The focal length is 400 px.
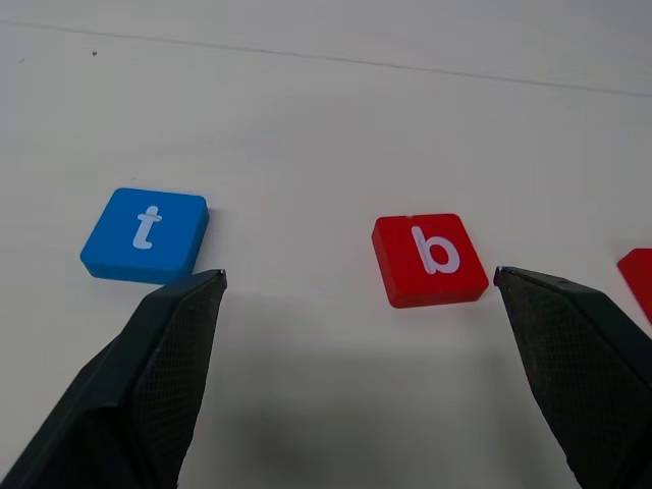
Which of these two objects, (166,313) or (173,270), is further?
(173,270)

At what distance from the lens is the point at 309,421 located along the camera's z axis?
0.11m

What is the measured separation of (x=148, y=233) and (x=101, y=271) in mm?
18

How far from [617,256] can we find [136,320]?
17.7 centimetres

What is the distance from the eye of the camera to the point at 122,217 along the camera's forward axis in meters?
0.13

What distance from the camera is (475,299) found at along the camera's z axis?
139 mm

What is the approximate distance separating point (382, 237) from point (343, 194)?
1.40 inches

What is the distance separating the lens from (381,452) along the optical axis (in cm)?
10.6

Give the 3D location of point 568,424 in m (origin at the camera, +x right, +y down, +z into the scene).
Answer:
(0.046, 0.034, 0.074)

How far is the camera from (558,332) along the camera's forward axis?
0.08 metres

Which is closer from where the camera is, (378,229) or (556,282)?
(556,282)

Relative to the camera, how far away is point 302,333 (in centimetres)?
12.6

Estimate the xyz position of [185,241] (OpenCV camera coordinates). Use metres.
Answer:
(-0.043, -0.001, 0.128)

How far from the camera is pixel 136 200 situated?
0.14 meters

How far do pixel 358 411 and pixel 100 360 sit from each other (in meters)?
0.07

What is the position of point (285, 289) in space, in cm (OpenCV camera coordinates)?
(-1.2, 1.5, 13.6)

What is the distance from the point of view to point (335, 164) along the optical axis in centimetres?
17.8

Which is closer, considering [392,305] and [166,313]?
[166,313]

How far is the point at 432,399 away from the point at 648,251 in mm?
104

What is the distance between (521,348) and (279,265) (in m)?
0.08

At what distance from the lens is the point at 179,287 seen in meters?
0.08
